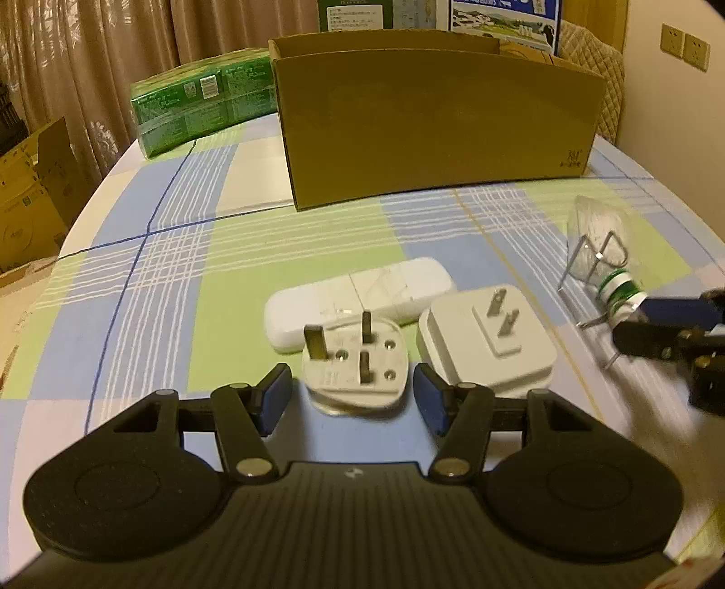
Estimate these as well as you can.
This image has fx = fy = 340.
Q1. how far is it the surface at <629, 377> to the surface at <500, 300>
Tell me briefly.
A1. About 111 millimeters.

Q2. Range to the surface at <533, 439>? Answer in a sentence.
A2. Its depth is about 65 millimeters.

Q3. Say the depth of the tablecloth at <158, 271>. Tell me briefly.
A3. Approximately 237 millimeters.

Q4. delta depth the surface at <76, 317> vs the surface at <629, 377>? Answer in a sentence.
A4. That's about 53 millimeters.

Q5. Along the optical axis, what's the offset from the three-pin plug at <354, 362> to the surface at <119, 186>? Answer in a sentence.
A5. The surface at <119, 186> is farther by 200 millimeters.

